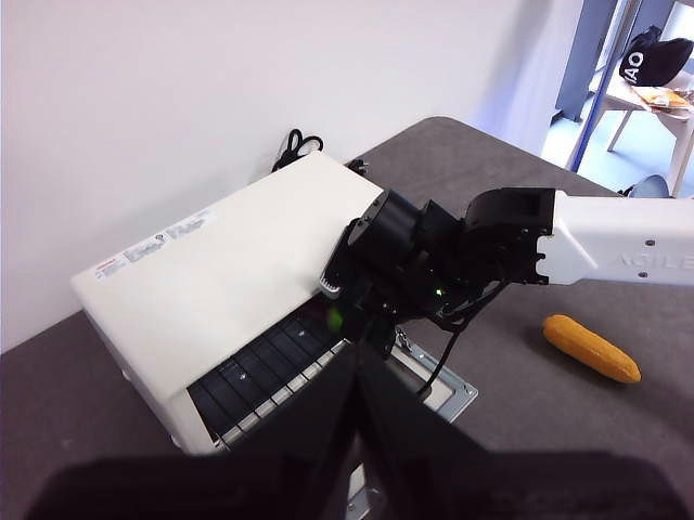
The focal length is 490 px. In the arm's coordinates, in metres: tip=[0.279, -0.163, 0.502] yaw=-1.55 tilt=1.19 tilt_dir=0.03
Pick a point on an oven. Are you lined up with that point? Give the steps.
Oven: at (228, 272)
Spot straight below the gripper: below the image
Gap right in the image ≈ -0.151 m
Gap up in the image ≈ 0.324 m
Image right, in the arm's axes = (cos(yaw), sin(yaw)) = (cos(-1.55), sin(-1.55)) = (0.021, -1.000)
Image up, in the arm's axes = (-sin(yaw), cos(yaw)) = (1.000, 0.021)
Move = gap right * image right + gap up * image up = -0.151 * (0.021, -1.000) + 0.324 * (1.000, 0.021) = (0.321, 0.158) m
New position = tip + move = (0.279, -0.163) + (0.321, 0.158) = (0.600, -0.005) m
Length of the move = sqrt(0.321^2 + 0.158^2) = 0.358 m
Lined up (within 0.02 m)? 0.358 >= 0.02, so no
